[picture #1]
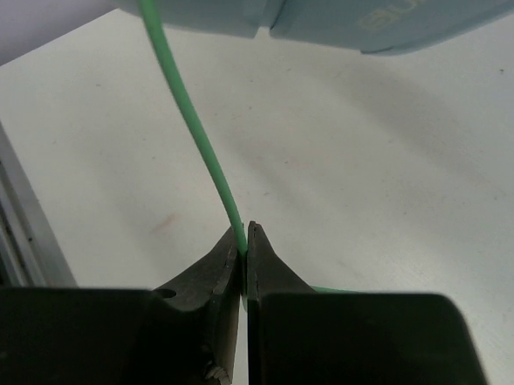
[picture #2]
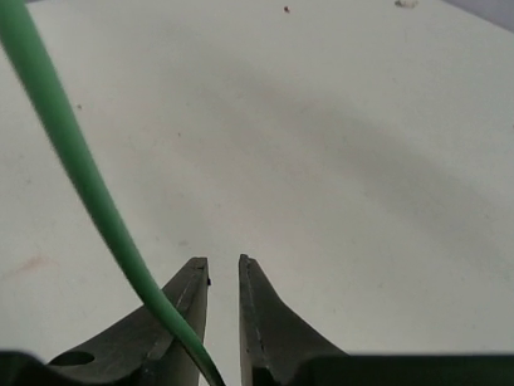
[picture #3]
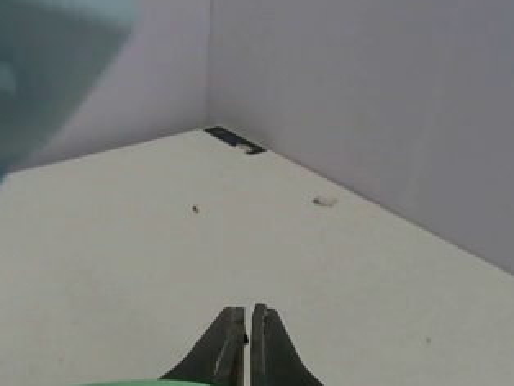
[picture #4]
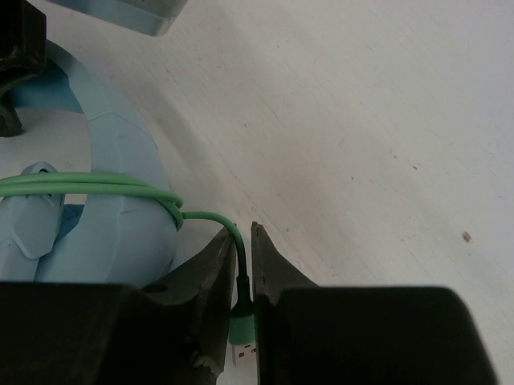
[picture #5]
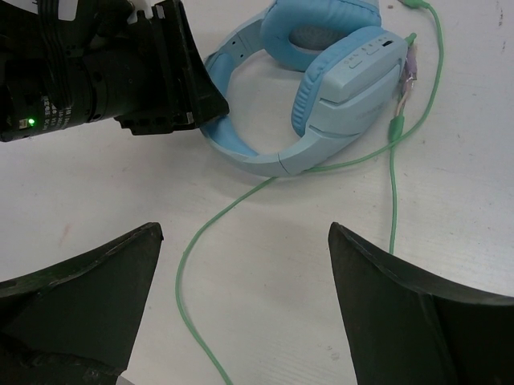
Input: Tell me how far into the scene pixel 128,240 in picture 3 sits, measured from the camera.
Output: approx. 670mm
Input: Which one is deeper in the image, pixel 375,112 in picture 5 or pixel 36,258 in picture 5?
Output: pixel 36,258 in picture 5
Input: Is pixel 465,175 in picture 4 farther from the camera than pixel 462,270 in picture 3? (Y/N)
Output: N
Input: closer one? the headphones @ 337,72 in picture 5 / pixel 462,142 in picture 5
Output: the headphones @ 337,72 in picture 5
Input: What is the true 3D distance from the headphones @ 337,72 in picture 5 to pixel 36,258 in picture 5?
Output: approx. 409mm
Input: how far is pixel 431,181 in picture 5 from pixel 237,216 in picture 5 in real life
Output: approx. 190mm
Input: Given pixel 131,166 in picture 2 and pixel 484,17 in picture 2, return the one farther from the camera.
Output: pixel 484,17 in picture 2
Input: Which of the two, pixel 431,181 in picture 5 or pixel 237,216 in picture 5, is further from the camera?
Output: pixel 237,216 in picture 5
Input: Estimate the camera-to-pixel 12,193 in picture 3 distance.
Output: approx. 742mm
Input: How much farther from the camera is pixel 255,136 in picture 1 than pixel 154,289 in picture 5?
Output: 71mm
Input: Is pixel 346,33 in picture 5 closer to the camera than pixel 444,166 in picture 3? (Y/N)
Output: Y
